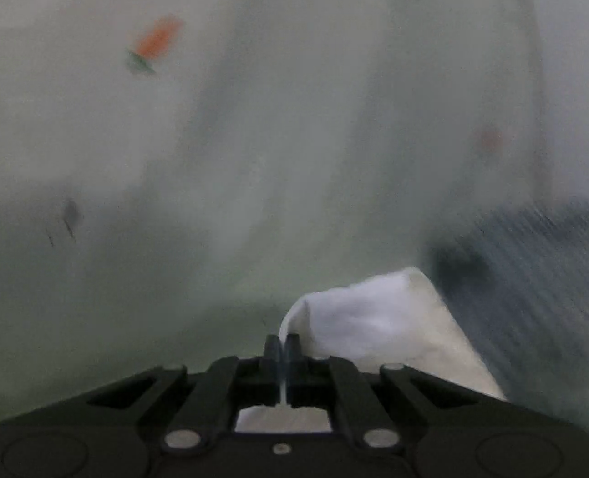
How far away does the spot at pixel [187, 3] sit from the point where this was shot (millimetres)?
266 mm
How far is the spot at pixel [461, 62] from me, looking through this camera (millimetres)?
428 mm
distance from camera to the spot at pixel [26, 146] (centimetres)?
24.6 cm
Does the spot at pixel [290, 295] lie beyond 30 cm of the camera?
yes
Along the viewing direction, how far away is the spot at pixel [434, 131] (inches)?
17.8 in
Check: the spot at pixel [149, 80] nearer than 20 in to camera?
yes
